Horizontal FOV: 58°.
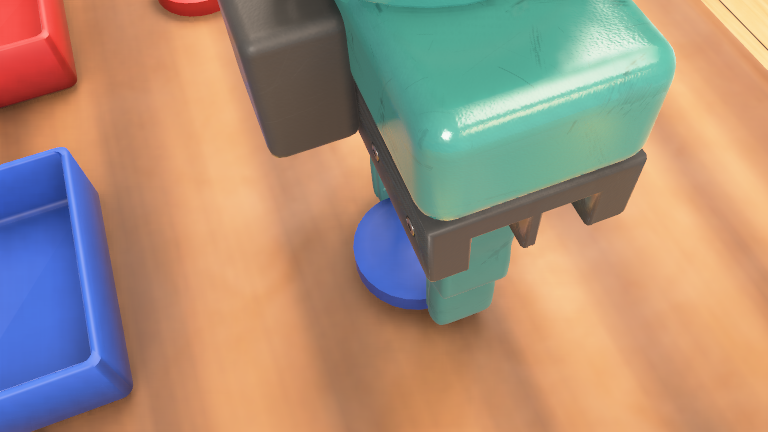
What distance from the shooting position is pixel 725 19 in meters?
1.434

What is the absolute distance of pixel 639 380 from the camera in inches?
8.86

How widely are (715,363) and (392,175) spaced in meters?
0.148

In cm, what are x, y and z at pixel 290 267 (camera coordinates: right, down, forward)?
(-3.4, 1.9, 25.4)

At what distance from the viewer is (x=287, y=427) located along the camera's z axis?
22.2 cm

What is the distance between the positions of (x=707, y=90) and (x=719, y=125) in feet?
0.062

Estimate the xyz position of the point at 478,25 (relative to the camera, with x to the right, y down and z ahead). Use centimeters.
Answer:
(1.6, -3.2, 11.7)

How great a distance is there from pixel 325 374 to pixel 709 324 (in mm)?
131

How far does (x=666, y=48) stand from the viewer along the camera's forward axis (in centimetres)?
11.4

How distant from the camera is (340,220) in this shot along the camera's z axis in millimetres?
264

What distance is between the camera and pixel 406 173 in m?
0.124

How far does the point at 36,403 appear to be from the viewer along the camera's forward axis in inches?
8.27

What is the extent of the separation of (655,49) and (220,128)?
211 mm

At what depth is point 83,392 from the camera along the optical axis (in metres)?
0.215

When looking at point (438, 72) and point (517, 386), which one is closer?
point (438, 72)

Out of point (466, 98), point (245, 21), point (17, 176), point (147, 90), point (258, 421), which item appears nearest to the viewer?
point (466, 98)

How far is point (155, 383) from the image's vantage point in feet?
0.762

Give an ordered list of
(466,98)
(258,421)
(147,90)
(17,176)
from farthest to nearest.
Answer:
(147,90), (17,176), (258,421), (466,98)

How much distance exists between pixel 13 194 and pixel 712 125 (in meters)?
0.273

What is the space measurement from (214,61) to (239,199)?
0.078 m

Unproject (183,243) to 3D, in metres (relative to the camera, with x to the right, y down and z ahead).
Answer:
(-0.076, 0.010, 0.261)

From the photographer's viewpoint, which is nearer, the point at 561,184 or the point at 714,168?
the point at 561,184
